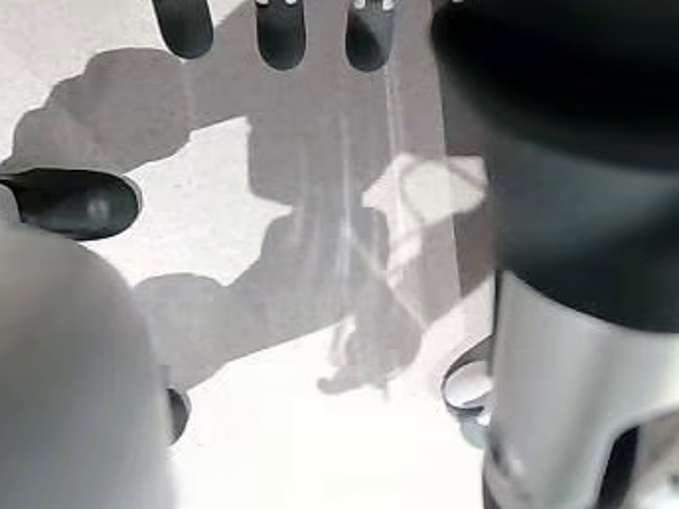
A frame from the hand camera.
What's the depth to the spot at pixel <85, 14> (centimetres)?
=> 61.9 cm
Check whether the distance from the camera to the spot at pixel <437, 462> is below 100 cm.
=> yes
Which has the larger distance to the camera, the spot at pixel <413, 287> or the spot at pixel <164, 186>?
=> the spot at pixel <413, 287>
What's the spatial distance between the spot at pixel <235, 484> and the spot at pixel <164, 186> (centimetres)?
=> 36.3 cm
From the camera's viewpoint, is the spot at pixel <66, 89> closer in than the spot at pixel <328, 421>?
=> yes
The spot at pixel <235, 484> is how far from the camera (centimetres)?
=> 73.3 cm
